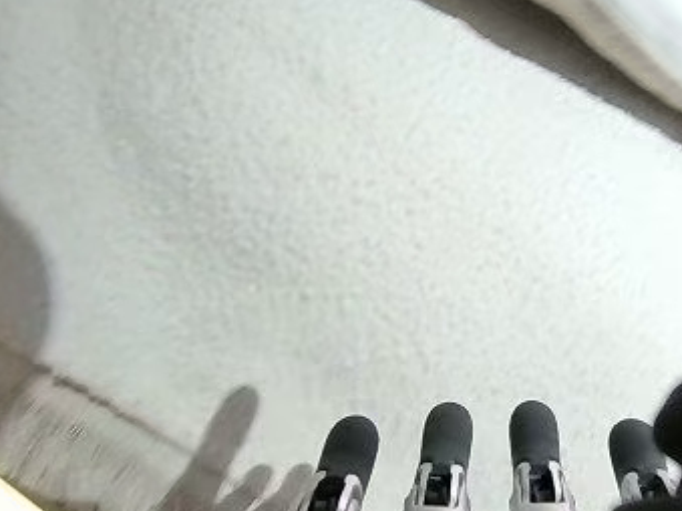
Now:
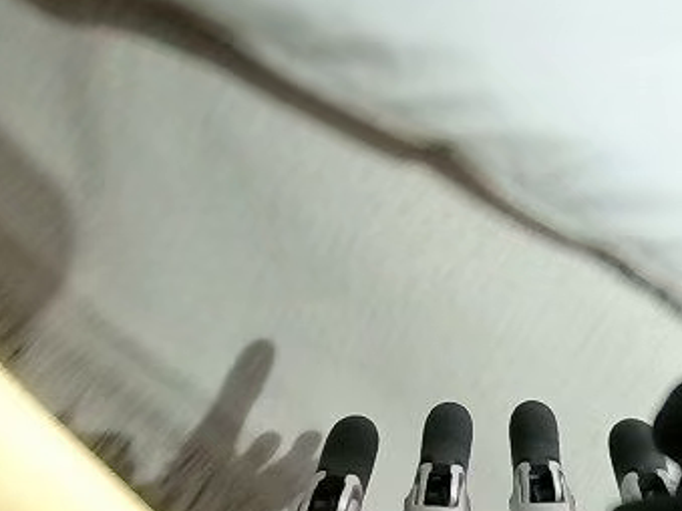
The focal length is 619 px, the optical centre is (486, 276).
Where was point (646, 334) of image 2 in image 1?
[594, 308]
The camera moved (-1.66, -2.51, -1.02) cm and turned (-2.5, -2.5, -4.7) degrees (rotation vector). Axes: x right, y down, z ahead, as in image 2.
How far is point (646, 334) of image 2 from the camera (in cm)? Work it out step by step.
In image 1: (594, 308)
Lens distortion: small
Without the rotation = (594, 308) rotated by (2.5, 2.5, 4.7) degrees = (620, 291)
Disparity in y = 291 - 334 = -43 px
Pixels from centre = 291 - 276 = 15 px
Depth = (focal length * move down - pixels from centre * move ahead) / disparity = (619 * (-2.51) - 15 * (-1.02)) / (-43) = (-1553.69 - (-15.3)) / (-43) = -1538.39 / (-43) = 35.8 cm
